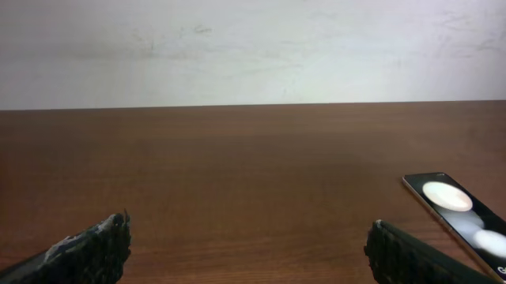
The gap from the gripper tips to the phone is around 342 mm.
